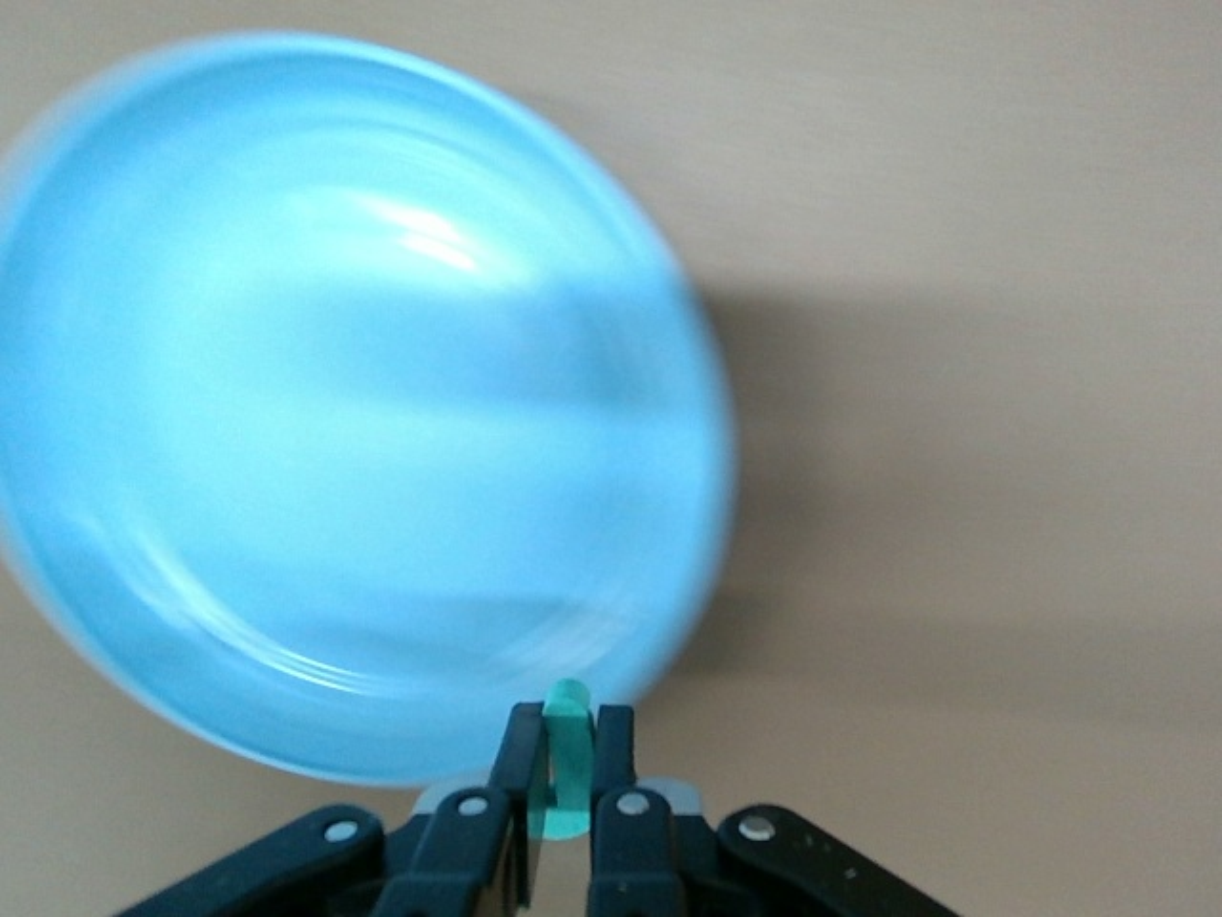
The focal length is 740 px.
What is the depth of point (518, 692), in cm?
21.5
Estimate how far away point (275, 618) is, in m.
0.22
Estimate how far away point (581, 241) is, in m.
0.18
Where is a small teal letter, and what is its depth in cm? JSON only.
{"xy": [564, 761], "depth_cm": 14.8}
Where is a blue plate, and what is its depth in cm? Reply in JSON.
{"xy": [344, 402], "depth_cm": 20.4}
